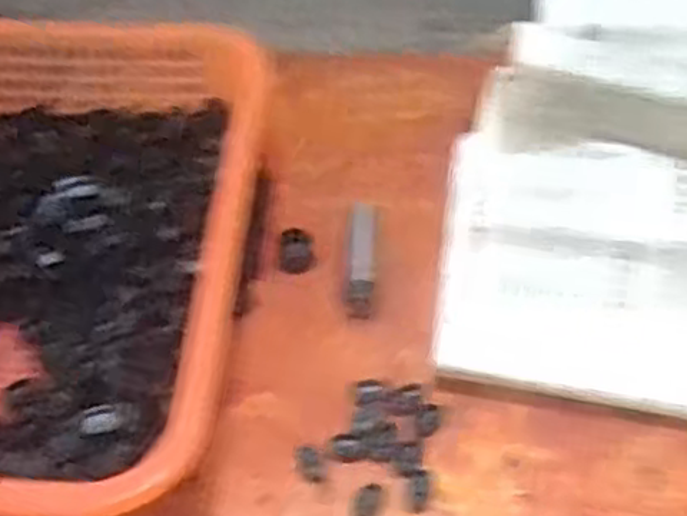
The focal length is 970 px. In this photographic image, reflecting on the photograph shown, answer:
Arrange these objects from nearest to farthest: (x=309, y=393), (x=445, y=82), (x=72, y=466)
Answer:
(x=72, y=466) < (x=309, y=393) < (x=445, y=82)

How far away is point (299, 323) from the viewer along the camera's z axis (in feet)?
1.92

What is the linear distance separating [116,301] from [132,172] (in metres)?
0.09

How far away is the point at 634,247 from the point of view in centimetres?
55.8

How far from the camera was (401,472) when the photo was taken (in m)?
0.51

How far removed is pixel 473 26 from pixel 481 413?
29.4 centimetres

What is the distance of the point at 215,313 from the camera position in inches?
19.15

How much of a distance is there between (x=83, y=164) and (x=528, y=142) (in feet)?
0.93

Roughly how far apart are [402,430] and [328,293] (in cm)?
10.7

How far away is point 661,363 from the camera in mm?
536

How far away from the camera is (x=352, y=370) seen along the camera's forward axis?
0.56m

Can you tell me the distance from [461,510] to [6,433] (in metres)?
0.25

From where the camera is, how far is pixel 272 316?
590 mm

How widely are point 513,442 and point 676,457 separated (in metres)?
0.09

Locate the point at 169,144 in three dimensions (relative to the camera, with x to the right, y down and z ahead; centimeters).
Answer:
(-11.4, -7.5, 63.9)

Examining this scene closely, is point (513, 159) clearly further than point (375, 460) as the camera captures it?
Yes

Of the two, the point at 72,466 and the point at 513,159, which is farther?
the point at 513,159

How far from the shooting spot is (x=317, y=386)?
21.78 inches

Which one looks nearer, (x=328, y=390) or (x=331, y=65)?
(x=328, y=390)

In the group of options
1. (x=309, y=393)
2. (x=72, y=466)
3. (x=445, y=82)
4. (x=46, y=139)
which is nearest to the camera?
(x=72, y=466)

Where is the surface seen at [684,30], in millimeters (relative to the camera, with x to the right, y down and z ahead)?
(228, -152, 643)

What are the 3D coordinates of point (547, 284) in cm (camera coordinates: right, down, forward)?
(11.9, 1.5, 56.0)

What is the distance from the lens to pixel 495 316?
555mm
